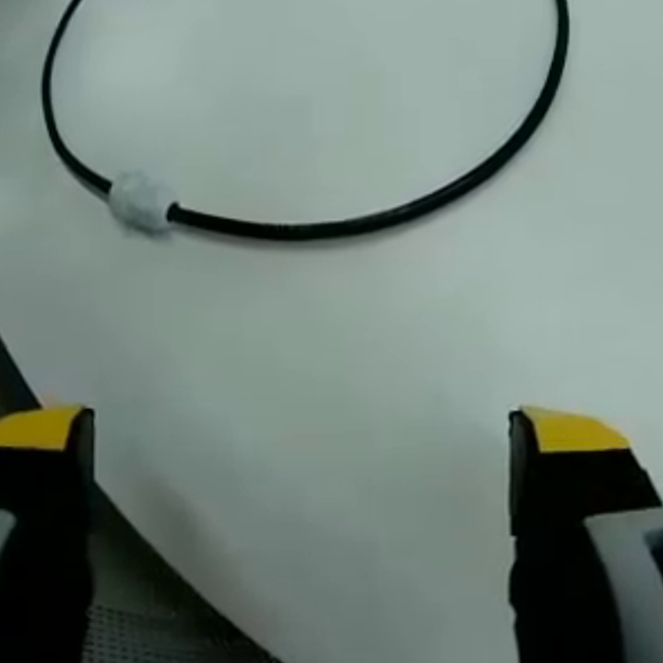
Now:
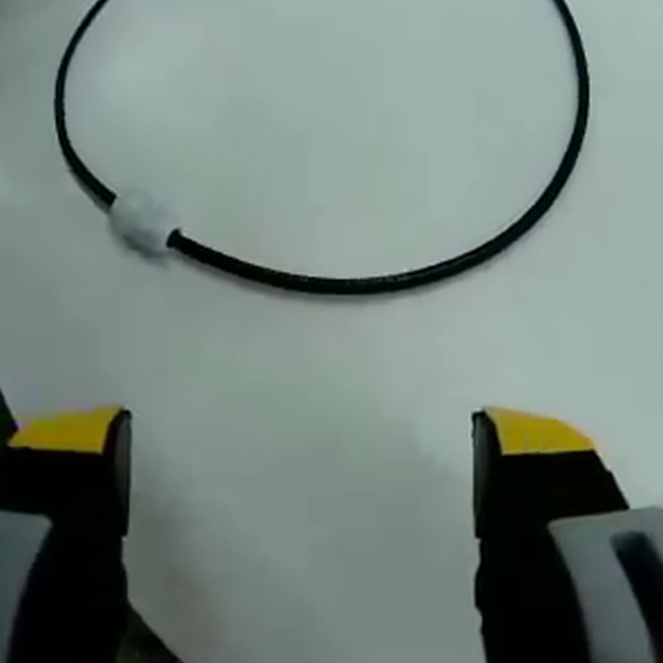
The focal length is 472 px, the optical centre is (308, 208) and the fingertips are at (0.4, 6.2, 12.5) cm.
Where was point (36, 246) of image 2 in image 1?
[46, 248]
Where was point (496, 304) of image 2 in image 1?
[496, 230]
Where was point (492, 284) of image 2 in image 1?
[490, 207]
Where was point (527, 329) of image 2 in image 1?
[534, 248]
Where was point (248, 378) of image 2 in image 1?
[263, 335]
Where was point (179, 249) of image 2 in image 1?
[180, 221]
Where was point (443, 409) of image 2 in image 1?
[458, 349]
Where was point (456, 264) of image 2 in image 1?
[454, 189]
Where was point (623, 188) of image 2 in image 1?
[614, 95]
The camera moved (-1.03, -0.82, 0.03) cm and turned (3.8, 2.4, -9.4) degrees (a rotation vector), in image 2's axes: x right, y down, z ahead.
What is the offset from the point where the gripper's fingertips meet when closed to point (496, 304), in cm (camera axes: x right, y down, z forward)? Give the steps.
Match in image 1: (496, 230)
Lens distortion: too large to triangulate
Estimated depth ≈ 17.2 cm
Right of the camera ≈ 7.4 cm
Down from the camera ≈ 3.8 cm
Offset = (right, down, depth) − fingertips = (7.4, 3.8, 17.2) − (0.4, 6.2, 12.5) = (7.0, -2.4, 4.7) cm
Between the fingers? no
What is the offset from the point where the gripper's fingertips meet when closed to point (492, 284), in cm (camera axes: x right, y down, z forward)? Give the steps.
Match in image 1: (490, 207)
Lens distortion: too large to triangulate
Estimated depth ≈ 17.6 cm
Right of the camera ≈ 7.3 cm
Down from the camera ≈ 3.0 cm
Offset = (right, down, depth) − fingertips = (7.3, 3.0, 17.6) − (0.4, 6.2, 12.5) = (6.9, -3.2, 5.1) cm
Between the fingers? no
